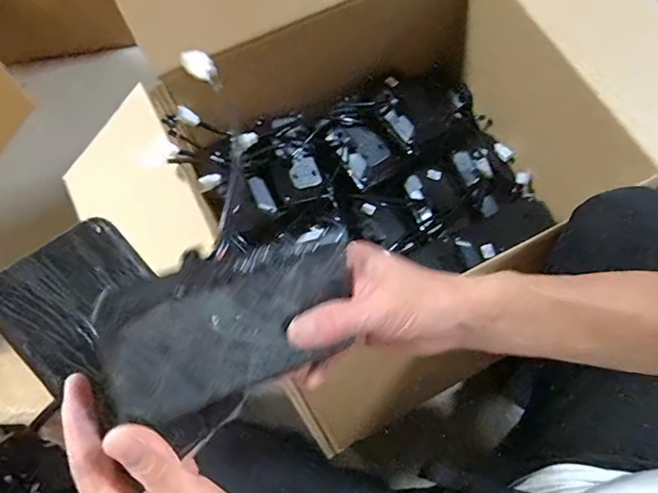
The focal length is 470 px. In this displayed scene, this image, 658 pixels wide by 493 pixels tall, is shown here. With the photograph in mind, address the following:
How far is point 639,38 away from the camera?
0.655 meters

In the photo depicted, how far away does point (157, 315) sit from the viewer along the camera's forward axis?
11.08 inches

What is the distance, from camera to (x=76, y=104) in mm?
1104

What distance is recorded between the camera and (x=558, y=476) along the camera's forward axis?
19.07 inches

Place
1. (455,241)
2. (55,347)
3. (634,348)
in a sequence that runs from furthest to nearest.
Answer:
1. (455,241)
2. (634,348)
3. (55,347)

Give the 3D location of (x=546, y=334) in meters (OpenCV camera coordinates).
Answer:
(0.168, 0.067, 0.364)

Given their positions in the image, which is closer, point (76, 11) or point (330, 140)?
point (330, 140)

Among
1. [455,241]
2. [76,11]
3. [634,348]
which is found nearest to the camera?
[634,348]

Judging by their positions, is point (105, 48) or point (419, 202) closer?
point (419, 202)

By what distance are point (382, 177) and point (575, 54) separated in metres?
0.336

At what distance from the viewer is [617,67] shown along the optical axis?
688mm

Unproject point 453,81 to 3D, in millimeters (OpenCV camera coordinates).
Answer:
(220, -293, 838)

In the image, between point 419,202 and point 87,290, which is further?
point 419,202

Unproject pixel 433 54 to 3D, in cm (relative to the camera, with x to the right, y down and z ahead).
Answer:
(18.0, -32.9, 81.2)

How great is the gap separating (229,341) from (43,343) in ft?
0.368

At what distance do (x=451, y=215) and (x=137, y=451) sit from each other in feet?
2.128

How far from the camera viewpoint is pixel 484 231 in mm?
793

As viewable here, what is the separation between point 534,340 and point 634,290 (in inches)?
3.52

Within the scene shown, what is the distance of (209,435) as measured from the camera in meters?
0.312

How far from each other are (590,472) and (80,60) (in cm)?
120.0

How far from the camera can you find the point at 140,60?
1.074 m

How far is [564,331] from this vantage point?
0.364 m

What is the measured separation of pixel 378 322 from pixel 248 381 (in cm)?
9.4
